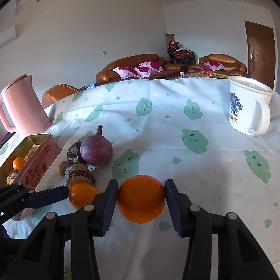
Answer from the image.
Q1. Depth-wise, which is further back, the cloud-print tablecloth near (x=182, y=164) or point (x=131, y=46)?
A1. point (x=131, y=46)

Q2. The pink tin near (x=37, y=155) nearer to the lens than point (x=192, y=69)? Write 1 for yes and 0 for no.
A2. 1

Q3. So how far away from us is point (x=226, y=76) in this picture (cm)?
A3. 200.3 centimeters

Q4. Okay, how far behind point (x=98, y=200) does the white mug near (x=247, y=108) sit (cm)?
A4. 8.3 centimeters

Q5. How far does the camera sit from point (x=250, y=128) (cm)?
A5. 18.2 centimeters

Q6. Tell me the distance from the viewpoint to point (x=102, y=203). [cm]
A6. 8.0 centimeters

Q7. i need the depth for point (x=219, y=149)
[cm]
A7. 18.1 centimeters

